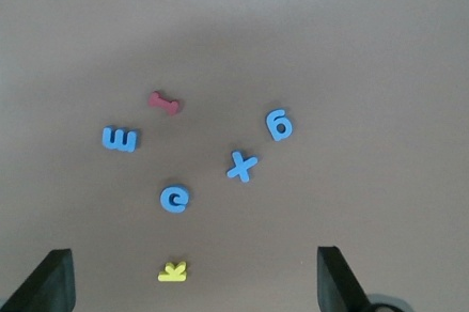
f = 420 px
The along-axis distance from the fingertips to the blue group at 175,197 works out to 0.30 m.
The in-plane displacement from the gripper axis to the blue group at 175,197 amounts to 0.04 m to the left and 0.08 m down.
